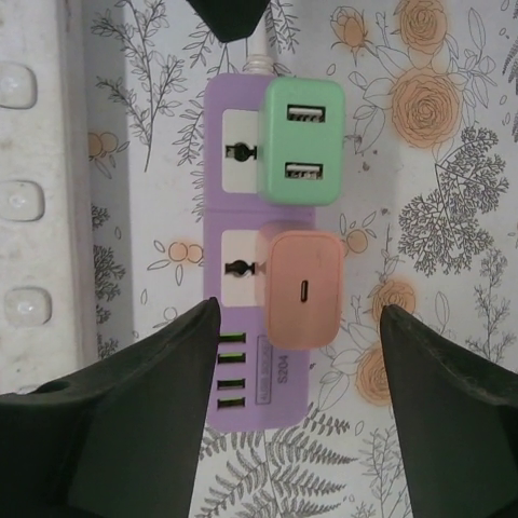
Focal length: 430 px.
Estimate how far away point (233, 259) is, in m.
0.18
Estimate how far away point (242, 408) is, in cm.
19.6
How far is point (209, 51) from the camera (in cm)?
19.5
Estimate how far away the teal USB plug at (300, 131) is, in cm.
13.4
